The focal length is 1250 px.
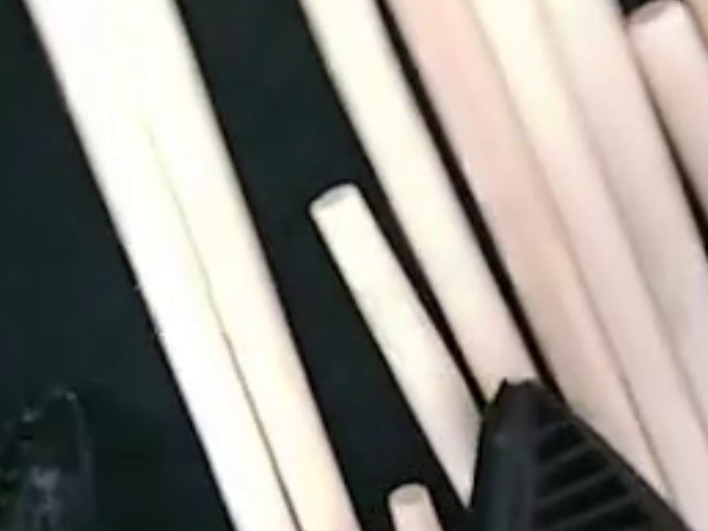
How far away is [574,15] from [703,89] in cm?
1.4

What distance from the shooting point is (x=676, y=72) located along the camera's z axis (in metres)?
0.117

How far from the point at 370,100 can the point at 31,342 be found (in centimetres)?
3.9

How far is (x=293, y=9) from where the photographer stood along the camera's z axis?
11.0cm

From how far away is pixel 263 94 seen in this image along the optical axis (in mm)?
112

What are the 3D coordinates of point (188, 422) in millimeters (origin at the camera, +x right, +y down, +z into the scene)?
(-16, 16, 123)

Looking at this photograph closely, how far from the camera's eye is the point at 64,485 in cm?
11.7

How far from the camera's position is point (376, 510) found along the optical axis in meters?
0.130

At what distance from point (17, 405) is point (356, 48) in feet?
0.154

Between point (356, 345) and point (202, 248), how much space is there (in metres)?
0.019

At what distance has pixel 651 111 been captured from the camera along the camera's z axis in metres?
0.119

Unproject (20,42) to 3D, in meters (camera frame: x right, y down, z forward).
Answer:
(-0.029, -0.019, 0.105)

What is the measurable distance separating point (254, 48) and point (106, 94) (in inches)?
0.54

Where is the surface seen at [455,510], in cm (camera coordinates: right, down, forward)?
(1.0, 2.5, 13.2)

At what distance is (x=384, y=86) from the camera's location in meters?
0.114

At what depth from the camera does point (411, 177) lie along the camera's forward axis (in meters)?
0.117

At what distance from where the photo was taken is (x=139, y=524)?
0.126 meters
